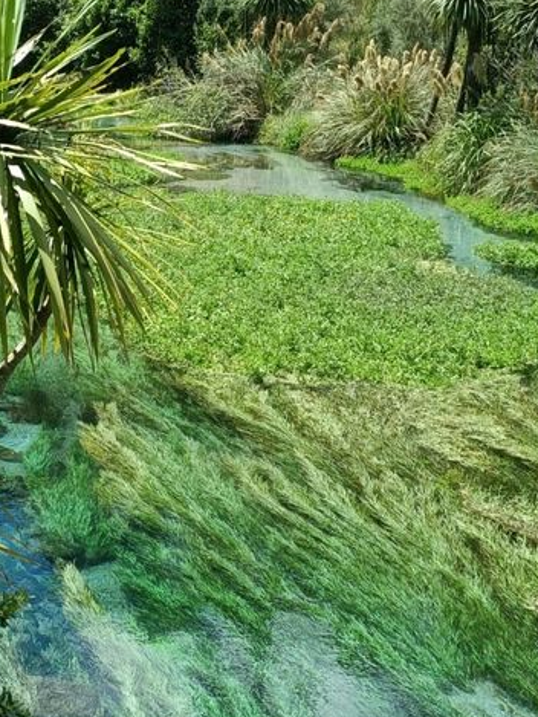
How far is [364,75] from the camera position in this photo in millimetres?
24335

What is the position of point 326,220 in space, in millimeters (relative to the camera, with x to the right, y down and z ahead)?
(876, -2121, 17679)

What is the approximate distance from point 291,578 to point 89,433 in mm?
2939

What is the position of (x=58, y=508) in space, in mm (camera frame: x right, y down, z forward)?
(-1571, 1121, 8376)

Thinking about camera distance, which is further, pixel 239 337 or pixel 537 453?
pixel 239 337

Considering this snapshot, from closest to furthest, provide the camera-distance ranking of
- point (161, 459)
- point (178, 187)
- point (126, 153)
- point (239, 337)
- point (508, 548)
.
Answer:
point (126, 153)
point (508, 548)
point (161, 459)
point (239, 337)
point (178, 187)

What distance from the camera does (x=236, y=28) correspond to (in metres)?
30.2

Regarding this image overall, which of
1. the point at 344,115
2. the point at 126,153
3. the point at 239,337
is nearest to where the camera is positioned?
the point at 126,153

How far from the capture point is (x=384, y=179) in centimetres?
2281

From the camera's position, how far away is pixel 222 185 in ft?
69.1

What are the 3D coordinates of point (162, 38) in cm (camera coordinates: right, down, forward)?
(-292, -874, 3111)

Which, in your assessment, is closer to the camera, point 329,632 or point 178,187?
point 329,632

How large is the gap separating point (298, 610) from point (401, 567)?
2.74 feet

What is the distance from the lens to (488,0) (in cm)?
2186

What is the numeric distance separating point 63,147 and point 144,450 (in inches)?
225

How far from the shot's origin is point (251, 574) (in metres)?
7.41

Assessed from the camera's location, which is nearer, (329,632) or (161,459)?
(329,632)

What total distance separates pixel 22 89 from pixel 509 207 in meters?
16.1

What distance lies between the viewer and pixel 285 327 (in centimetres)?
1198

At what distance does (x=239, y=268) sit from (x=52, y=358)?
141 inches

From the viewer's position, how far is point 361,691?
6.22 meters

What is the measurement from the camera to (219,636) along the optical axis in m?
6.74

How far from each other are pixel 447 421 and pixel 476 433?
320 millimetres
